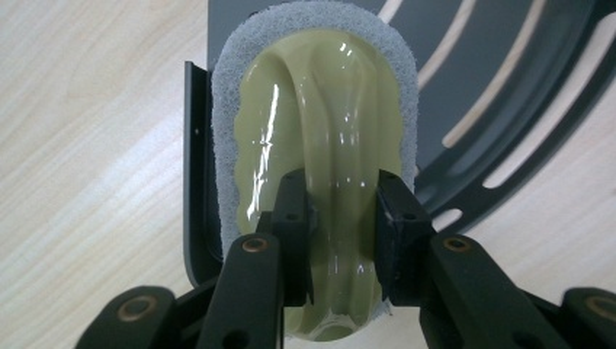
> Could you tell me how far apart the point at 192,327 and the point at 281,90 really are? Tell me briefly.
Roughly 6.2 cm.
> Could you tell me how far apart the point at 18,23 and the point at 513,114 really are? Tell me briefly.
Roughly 28.8 cm.
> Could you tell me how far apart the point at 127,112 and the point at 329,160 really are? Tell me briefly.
Roughly 15.0 cm.
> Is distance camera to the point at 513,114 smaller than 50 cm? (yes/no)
Yes.
